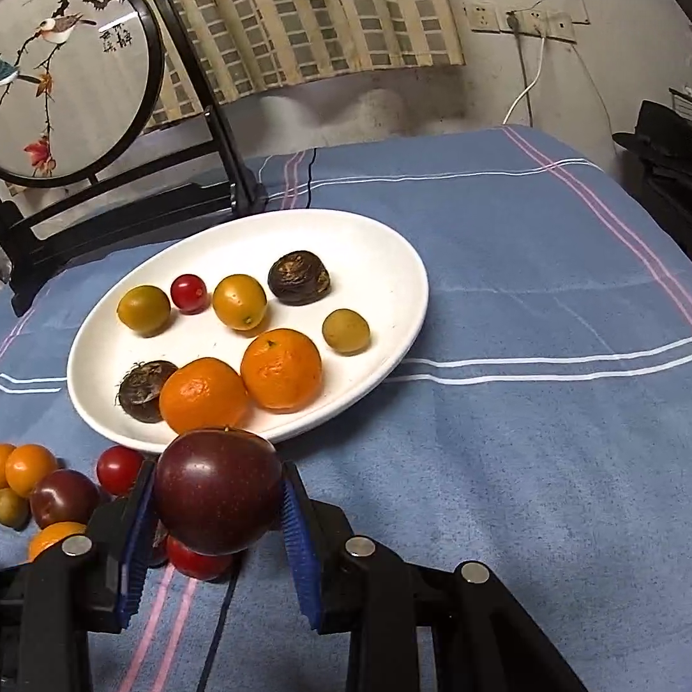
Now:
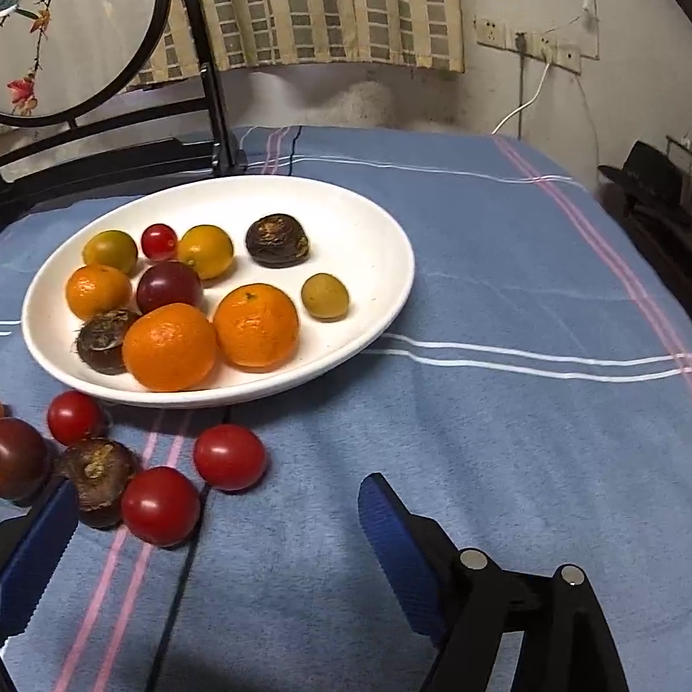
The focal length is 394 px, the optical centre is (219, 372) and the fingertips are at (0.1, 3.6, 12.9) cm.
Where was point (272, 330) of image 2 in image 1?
[294, 374]
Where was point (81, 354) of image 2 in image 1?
[123, 407]
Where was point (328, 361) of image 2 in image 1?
[351, 396]
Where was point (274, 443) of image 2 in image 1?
[304, 480]
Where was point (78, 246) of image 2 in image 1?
[113, 303]
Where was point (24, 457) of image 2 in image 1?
[78, 506]
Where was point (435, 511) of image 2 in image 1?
[458, 531]
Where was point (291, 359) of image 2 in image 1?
[317, 397]
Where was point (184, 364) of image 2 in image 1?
[214, 416]
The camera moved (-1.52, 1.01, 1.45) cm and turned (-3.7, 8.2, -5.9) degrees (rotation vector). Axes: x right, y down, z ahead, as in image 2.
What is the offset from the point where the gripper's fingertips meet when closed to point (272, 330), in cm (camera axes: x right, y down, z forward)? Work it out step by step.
In image 1: (294, 374)
Lens distortion: small
Corrected for the turn = (294, 374) rotated by (3.7, -8.2, 5.9) degrees = (238, 353)
Shift in x = 238 - 272 = -34 px
Pixels from centre = 238 - 219 = 19 px
Depth = (focal length * move right - pixels from centre * move ahead) / shift = (394 * (-1.52) - 19 * 1.45) / (-34) = (-598.88 - 27.55) / (-34) = -626.43 / (-34) = 18.4 cm
Right of the camera = (x - centre x) * depth / focal length = (272 - 219) * 18.4 / 394 = 2.5 cm
Down from the camera = (y - centre y) * depth / focal length = (330 - 372) * 18.4 / 394 = -2.0 cm
From the fingertips = (right, down, depth) - fingertips = (2.5, -2.0, 18.4) - (0.1, 3.6, 12.9) = (2.4, -5.6, 5.5) cm
Between the fingers? no
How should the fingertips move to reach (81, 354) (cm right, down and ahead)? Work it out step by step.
In image 1: (123, 407)
Lens distortion: too large to triangulate
Depth ~ 20.8 cm
Right of the camera ~ -7.7 cm
Down from the camera ~ -1.0 cm
From the fingertips = (right, down, depth) - fingertips = (-7.7, -1.0, 20.8) - (0.1, 3.6, 12.9) = (-7.8, -4.6, 7.9) cm
Between the fingers? no
